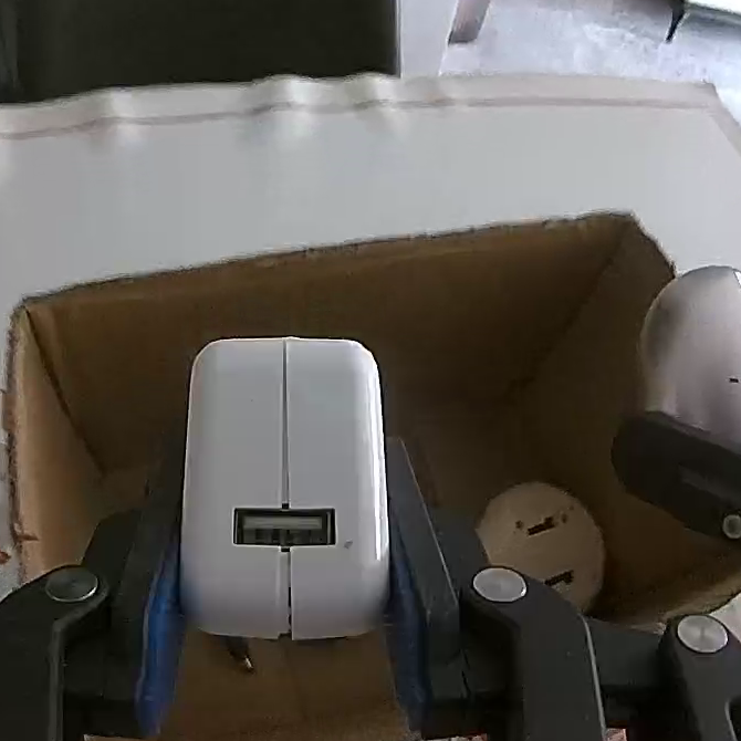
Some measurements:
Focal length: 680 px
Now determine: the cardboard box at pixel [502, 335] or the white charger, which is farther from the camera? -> cardboard box
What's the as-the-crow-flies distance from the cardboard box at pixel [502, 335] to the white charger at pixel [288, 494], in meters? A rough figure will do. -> 0.22
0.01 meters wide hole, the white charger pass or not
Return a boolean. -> false
